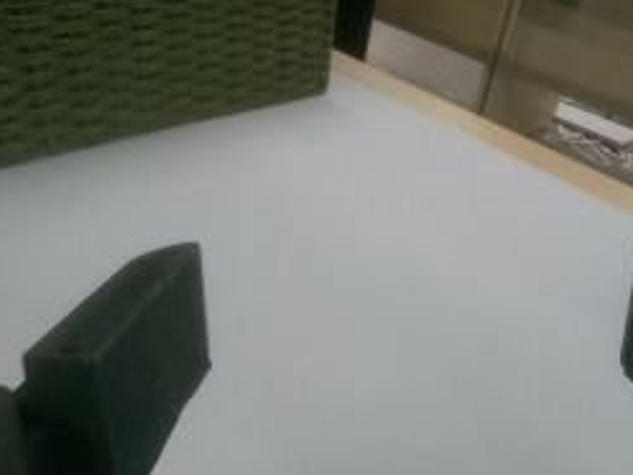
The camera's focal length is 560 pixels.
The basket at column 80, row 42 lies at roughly 37.9 centimetres from the camera.
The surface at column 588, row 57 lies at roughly 160.3 centimetres from the camera.
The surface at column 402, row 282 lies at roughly 32.6 centimetres from the camera.
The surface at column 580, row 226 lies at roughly 39.7 centimetres from the camera.
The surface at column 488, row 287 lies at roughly 33.0 centimetres from the camera.
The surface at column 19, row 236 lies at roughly 33.1 centimetres from the camera.
